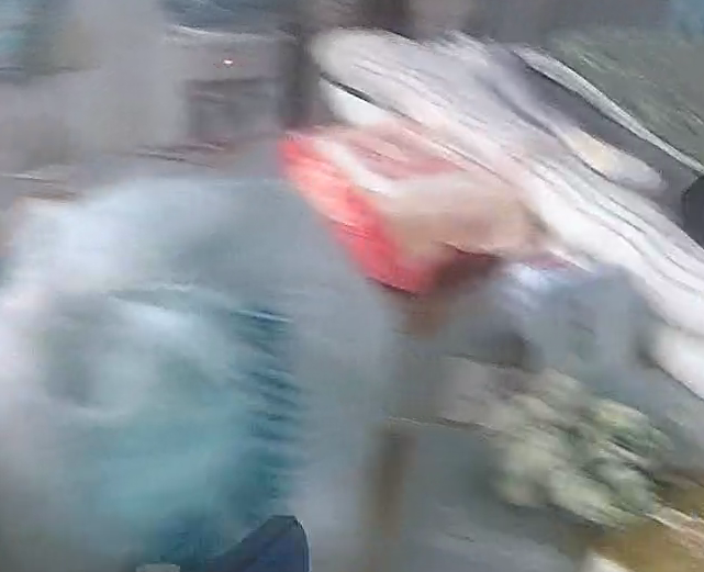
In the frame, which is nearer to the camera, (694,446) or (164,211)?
(164,211)

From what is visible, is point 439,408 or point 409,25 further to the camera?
point 409,25

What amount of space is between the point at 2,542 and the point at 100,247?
0.12 metres

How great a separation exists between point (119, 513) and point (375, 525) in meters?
0.13

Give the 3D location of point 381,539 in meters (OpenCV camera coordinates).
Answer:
(0.010, 0.105, 0.330)

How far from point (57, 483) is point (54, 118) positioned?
1.76 m

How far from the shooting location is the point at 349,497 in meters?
0.28

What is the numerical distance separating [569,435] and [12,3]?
171.7cm

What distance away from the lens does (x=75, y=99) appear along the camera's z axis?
6.006 feet

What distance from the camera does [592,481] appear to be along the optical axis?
32.2 centimetres

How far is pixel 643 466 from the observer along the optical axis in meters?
0.32

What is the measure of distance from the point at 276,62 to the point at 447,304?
4.623ft

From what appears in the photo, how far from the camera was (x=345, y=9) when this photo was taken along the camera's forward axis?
1.87 meters

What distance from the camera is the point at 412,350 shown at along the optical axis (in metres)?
0.46

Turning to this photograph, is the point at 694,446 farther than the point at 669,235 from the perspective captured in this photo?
No

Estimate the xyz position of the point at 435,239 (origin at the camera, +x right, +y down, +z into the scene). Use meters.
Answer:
(0.051, -0.029, 0.507)

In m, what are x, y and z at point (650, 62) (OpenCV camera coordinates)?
(0.298, -0.235, 0.781)

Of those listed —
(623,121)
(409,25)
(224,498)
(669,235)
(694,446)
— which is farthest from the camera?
(409,25)

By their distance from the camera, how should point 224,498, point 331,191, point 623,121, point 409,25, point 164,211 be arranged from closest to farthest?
point 224,498, point 164,211, point 331,191, point 623,121, point 409,25

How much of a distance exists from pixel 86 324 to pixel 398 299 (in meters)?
0.26

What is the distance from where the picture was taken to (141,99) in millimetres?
1910

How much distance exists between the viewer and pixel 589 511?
0.31 m

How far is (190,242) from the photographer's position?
0.32 meters
